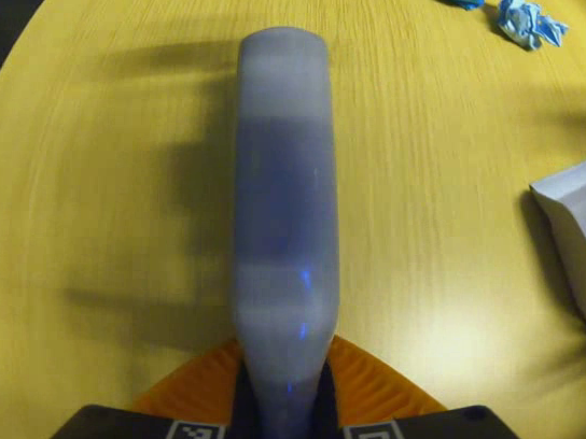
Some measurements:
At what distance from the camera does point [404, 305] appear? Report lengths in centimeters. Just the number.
15.7
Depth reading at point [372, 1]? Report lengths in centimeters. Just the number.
18.5
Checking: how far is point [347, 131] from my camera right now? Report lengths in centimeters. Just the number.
17.1
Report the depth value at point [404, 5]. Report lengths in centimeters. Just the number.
18.5
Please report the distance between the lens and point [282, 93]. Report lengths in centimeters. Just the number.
11.2
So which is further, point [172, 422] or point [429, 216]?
point [429, 216]
